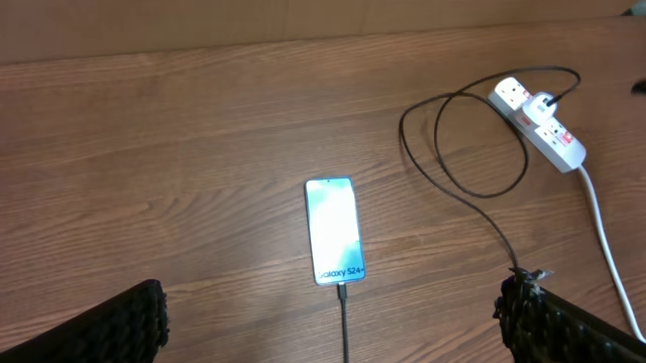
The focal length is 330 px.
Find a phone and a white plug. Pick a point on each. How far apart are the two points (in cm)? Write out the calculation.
Phone: at (333, 213), depth ≈ 50.2 cm
White plug: at (526, 110), depth ≈ 57.0 cm
Offset in the image plane ≈ 38.1 cm
Depth offset = 57.0 - 50.2 = 6.8 cm
Total distance = √(offset in the image plane² + depth offset²) = √(38.1² + 6.8²) = 38.7 cm
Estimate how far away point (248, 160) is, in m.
0.512
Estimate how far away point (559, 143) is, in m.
0.594
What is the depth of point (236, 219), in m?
0.482
